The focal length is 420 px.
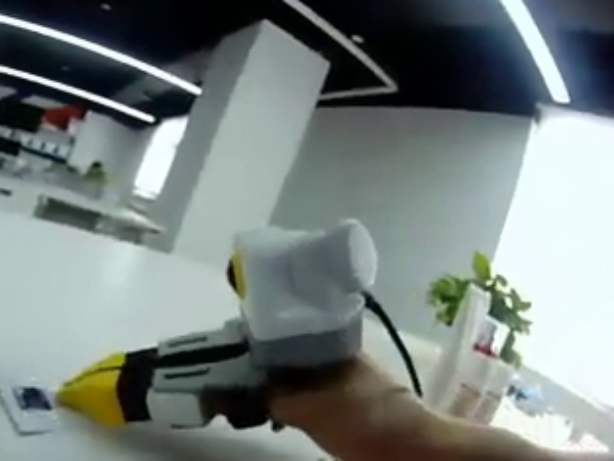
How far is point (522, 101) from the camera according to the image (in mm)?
2788

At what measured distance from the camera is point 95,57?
438.6 cm

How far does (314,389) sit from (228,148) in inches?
113.30

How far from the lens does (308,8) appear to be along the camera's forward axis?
9.017ft

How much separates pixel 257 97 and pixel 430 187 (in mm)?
1428

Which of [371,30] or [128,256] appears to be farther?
[371,30]

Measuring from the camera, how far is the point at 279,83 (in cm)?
310.0

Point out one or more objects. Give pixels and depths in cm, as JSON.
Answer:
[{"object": "potted plant", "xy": [483, 273], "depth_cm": 125.0}]

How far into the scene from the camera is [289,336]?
20.3 centimetres

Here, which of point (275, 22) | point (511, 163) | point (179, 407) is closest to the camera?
point (179, 407)

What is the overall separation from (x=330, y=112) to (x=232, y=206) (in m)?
1.68

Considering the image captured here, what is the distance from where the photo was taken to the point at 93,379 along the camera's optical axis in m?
0.21

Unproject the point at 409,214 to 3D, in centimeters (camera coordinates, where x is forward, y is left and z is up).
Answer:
(312.9, -78.1, 14.1)

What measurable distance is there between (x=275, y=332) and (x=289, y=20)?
132.68 inches

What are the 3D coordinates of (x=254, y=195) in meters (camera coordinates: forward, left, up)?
(3.140, 0.391, 0.268)

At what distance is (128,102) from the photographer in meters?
5.30

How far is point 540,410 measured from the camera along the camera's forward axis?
119.6 centimetres
